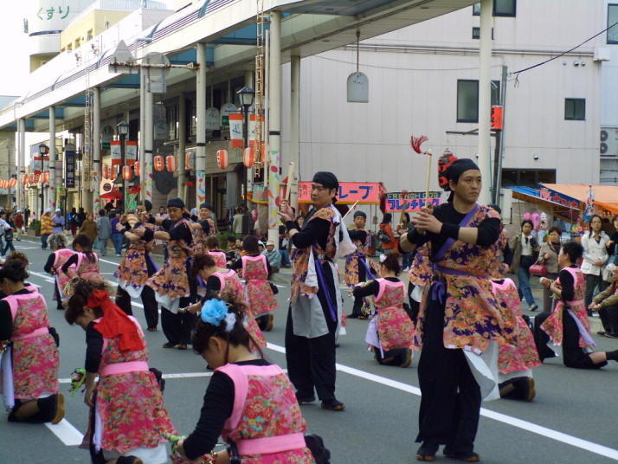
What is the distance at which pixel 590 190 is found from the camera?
70.3ft

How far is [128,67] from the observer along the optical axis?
32281 mm

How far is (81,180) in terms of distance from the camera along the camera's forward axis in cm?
6022

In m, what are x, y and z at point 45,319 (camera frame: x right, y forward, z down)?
(-2.15, 7.71, 0.72)

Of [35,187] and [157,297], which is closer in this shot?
[157,297]

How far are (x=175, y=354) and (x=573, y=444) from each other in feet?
18.2

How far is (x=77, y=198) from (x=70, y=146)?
1324 cm

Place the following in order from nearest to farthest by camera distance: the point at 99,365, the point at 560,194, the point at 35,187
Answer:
1. the point at 99,365
2. the point at 560,194
3. the point at 35,187

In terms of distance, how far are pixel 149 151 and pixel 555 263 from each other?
2286 centimetres

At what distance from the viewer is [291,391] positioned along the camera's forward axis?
4.09 m

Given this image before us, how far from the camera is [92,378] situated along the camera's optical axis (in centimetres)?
566

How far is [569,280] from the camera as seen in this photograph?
1028cm

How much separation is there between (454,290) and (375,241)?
952 inches

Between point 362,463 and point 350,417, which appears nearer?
point 362,463

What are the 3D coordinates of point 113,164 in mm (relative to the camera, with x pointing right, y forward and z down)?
(-9854, 47812, -3387)

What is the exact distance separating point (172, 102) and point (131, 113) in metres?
7.85

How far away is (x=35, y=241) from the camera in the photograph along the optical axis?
150 feet

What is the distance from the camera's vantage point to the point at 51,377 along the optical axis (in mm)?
7652

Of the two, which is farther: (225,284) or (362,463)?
(225,284)

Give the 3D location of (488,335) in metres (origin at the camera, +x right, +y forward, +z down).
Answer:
(1.18, 6.20, 0.68)

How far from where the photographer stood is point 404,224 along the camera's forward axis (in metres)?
24.4

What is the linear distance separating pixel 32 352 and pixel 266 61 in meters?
21.1

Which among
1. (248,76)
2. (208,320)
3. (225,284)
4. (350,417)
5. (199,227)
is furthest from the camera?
(248,76)
